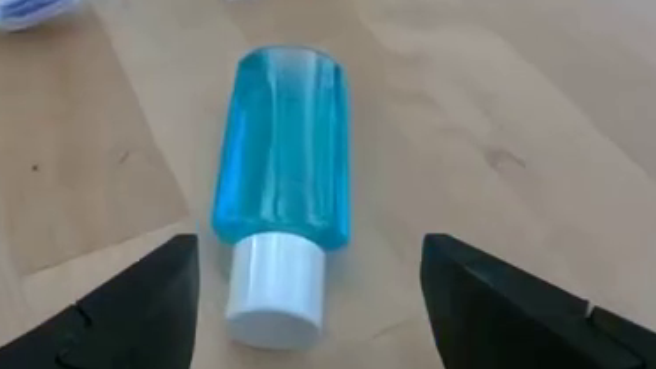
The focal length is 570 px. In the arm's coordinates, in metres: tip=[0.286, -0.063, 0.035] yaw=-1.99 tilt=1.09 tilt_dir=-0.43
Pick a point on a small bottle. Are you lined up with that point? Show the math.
Small bottle: at (281, 184)
Spot straight below the gripper: (302, 300)
Error right in the image: about -0.004 m
Error up in the image: about 0.030 m
Image right, in the arm's axes = (cos(yaw), sin(yaw)) = (cos(-1.99), sin(-1.99)) = (-0.407, -0.913)
Image up, in the arm's axes = (-sin(yaw), cos(yaw)) = (0.913, -0.407)
Move = error right * image right + error up * image up = -0.004 * (-0.407, -0.913) + 0.030 * (0.913, -0.407) = (0.029, -0.009) m
New position = tip + move = (0.286, -0.063) + (0.029, -0.009) = (0.315, -0.072) m
Distance to move = sqrt(0.029^2 + (-0.009)^2) = 0.030 m
Lined up (within 0.02 m)? 0.030 >= 0.02, so no
